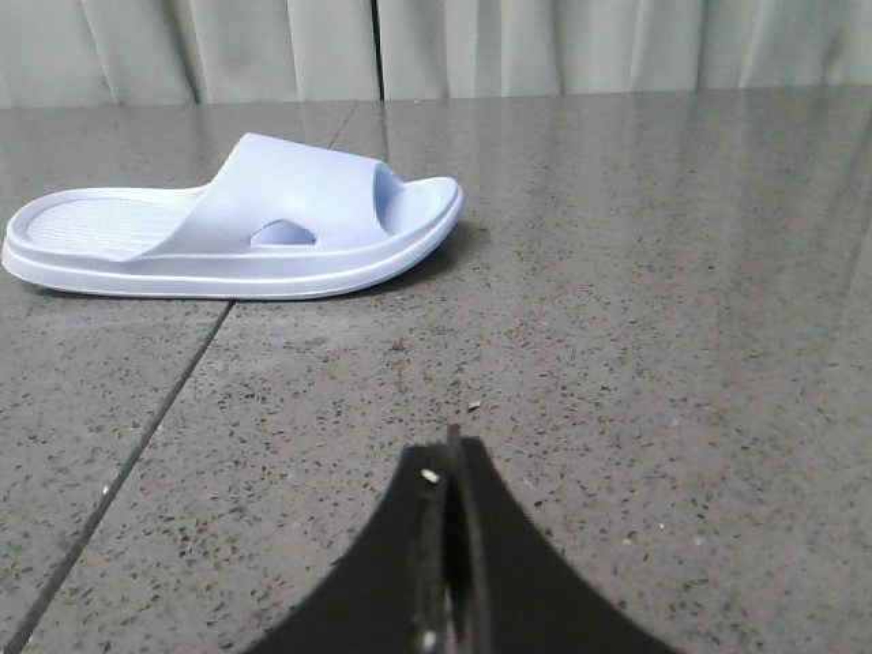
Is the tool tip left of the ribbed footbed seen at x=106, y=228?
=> No
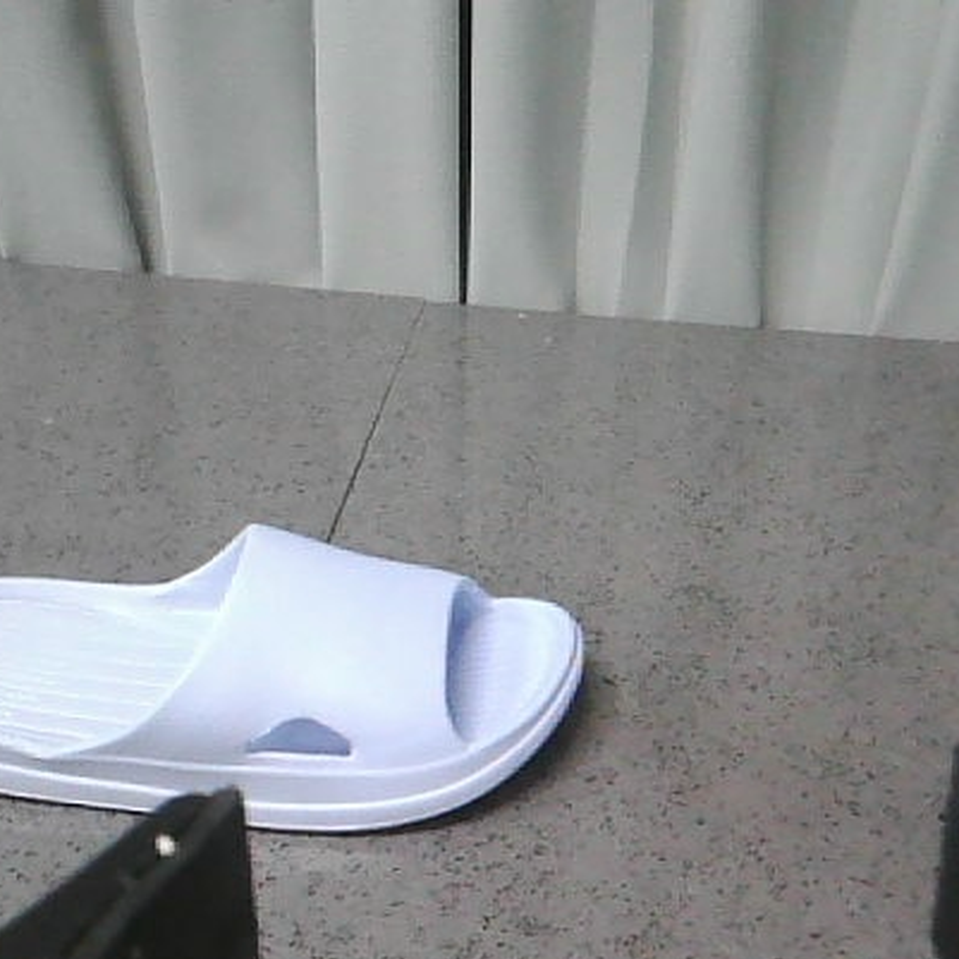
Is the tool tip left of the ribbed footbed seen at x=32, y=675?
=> No
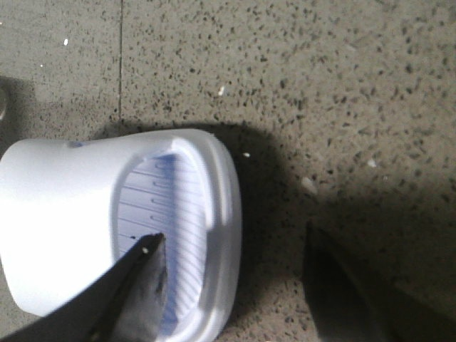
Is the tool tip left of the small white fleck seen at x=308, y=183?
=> Yes
